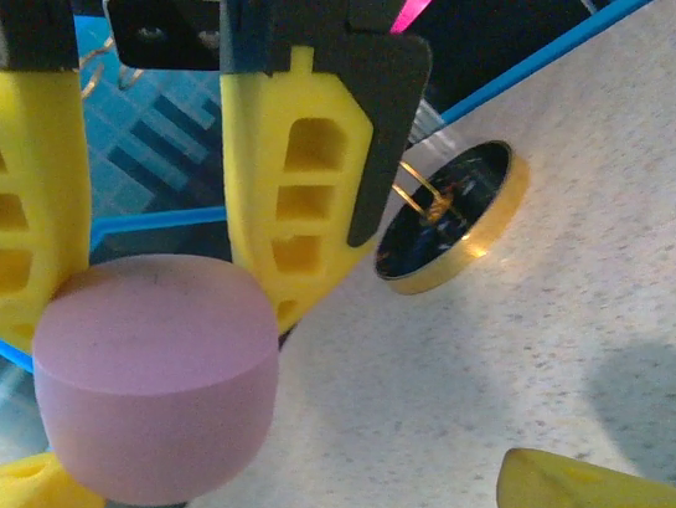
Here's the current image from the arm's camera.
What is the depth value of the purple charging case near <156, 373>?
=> I'd estimate 67 millimetres.
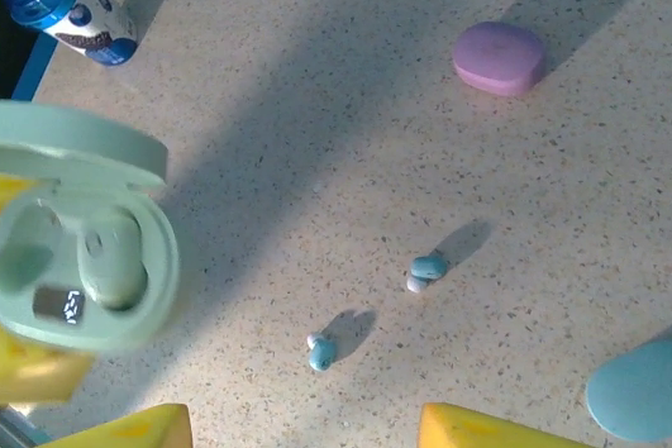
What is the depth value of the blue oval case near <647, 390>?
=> I'd estimate 235 millimetres.
